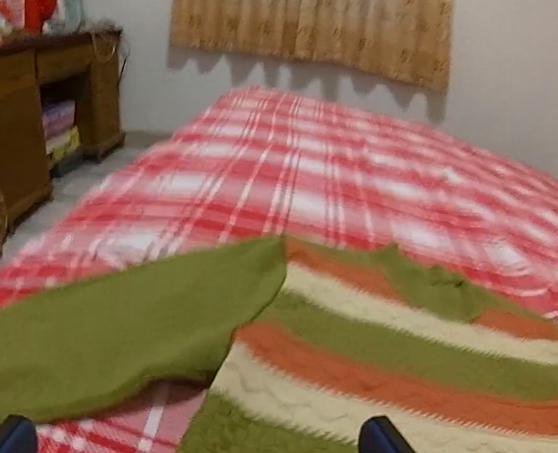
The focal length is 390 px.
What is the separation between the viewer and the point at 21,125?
4.165 feet

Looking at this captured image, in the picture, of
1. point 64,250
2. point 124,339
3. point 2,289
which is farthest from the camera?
point 64,250

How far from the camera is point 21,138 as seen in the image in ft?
4.227

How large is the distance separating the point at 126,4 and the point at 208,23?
51.5 centimetres

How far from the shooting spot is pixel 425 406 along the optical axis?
0.247 metres

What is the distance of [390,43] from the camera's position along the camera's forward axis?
1.859m

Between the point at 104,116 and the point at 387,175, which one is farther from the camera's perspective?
the point at 104,116

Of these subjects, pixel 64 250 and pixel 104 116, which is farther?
pixel 104 116

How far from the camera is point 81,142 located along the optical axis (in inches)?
74.73

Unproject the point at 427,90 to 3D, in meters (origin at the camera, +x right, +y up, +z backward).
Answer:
(0.858, 0.784, -1.997)

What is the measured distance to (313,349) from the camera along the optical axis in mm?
269

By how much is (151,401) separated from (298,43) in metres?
1.995

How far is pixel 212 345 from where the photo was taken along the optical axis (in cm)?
23.2

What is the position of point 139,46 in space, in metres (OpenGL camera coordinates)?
(-0.738, 1.092, -2.006)

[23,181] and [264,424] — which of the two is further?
[23,181]

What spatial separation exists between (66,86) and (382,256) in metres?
1.940

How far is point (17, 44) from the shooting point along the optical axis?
113.4 centimetres

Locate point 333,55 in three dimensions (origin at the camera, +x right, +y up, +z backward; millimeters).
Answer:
(317, 903, -1901)

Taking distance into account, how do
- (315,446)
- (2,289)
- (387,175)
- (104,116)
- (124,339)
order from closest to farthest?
(315,446), (124,339), (2,289), (387,175), (104,116)

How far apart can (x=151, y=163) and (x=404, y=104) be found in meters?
1.853

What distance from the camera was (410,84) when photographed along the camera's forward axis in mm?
1997

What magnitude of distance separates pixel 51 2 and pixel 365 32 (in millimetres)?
1642

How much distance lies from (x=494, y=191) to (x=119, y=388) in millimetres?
877
